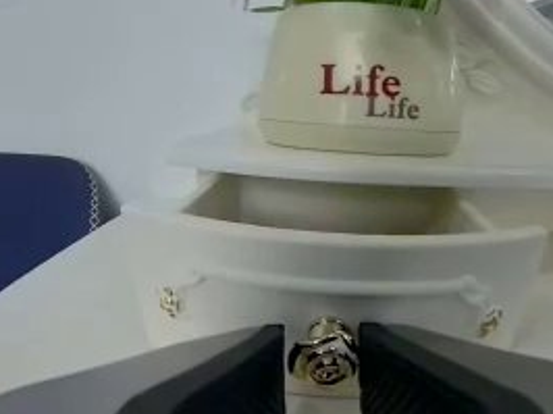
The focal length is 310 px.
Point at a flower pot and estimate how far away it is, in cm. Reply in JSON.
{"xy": [364, 80], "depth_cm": 14.6}
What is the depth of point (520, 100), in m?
0.266
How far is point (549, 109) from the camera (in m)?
0.266
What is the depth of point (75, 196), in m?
0.304
